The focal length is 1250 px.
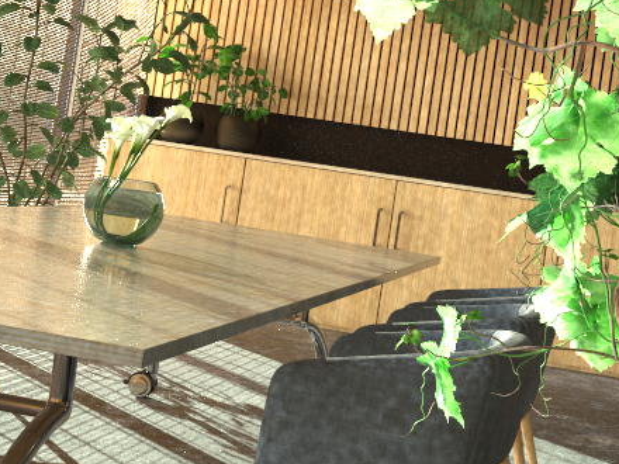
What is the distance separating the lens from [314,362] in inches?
128

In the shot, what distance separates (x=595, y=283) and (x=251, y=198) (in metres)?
8.51

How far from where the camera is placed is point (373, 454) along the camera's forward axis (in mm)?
3253

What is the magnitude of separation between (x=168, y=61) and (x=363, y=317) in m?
2.73

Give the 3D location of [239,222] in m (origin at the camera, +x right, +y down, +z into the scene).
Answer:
(-0.55, -0.08, 10.05)

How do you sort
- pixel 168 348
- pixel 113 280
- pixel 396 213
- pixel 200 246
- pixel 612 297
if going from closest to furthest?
pixel 612 297
pixel 168 348
pixel 113 280
pixel 200 246
pixel 396 213

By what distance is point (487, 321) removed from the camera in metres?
4.09

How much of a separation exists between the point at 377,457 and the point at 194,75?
7.41 metres

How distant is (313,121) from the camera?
10.7 meters

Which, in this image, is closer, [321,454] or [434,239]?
[321,454]

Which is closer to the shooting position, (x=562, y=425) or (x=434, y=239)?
(x=562, y=425)

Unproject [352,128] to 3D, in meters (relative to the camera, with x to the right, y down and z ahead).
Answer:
(0.36, -0.88, 10.62)

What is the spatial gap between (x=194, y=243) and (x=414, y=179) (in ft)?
15.4

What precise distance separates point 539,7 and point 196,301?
8.78 feet

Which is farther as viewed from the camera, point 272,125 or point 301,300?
point 272,125

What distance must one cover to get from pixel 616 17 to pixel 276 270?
368 cm

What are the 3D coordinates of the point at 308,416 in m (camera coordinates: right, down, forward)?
(0.00, 0.47, 3.27)

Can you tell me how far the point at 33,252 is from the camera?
408 cm

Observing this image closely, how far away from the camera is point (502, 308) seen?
4616 millimetres

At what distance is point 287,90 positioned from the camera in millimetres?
10548

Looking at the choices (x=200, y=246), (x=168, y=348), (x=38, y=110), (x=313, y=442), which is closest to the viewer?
(x=168, y=348)

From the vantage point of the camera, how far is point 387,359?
10.6ft

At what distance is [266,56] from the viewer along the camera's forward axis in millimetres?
10585
